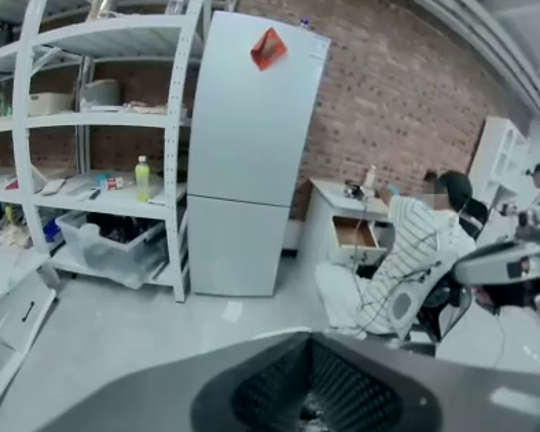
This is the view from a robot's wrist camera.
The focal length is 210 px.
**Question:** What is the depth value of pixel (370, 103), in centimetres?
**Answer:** 148.9 cm

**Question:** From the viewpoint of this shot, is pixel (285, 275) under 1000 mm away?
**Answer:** No

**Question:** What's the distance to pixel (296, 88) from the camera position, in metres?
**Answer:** 0.872 m

